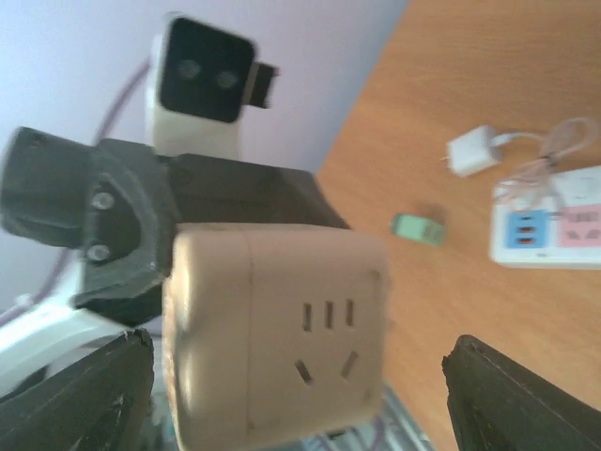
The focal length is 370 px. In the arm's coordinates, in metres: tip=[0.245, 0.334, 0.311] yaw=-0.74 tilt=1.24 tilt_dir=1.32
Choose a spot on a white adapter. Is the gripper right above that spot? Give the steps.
White adapter: at (274, 315)
Where the gripper would land: (300, 353)
Offset right in the picture ≈ 0.005 m, after correcting for the viewing angle (in raw pixels, the point is left of the landing spot)
Offset up in the picture ≈ 0.007 m
Picture right, in the arm's axes = (cos(yaw), sin(yaw)) = (cos(-0.74), sin(-0.74)) = (0.738, -0.674)
Picture up, in the arm's axes = (-sin(yaw), cos(yaw)) = (0.674, 0.738)
Move = offset right · picture right + offset up · picture up = 0.005 · (0.738, -0.674) + 0.007 · (0.674, 0.738) = (0.008, 0.002) m
New position = tip + move = (0.245, 0.334) + (0.008, 0.002) = (0.253, 0.336) m
Length of the move = √(0.008² + 0.002²) = 0.008 m
Lined up (within 0.02 m)? 0.008 < 0.02, so yes
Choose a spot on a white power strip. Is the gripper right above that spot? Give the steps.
White power strip: at (543, 237)
Where the gripper would land: (300, 353)
Offset right in the picture ≈ -0.015 m, after correcting for the viewing angle (in raw pixels, the point is right of the landing spot)
Offset up in the picture ≈ 0.128 m
Picture right, in the arm's axes = (cos(yaw), sin(yaw)) = (cos(-0.74), sin(-0.74)) = (0.738, -0.674)
Picture up, in the arm's axes = (-sin(yaw), cos(yaw)) = (0.674, 0.738)
Move = offset right · picture right + offset up · picture up = -0.015 · (0.738, -0.674) + 0.128 · (0.674, 0.738) = (0.075, 0.105) m
New position = tip + move = (0.245, 0.334) + (0.075, 0.105) = (0.320, 0.439) m
Length of the move = √(0.075² + 0.105²) = 0.129 m
Lined up (within 0.02 m)? 0.129 ≥ 0.02, so no
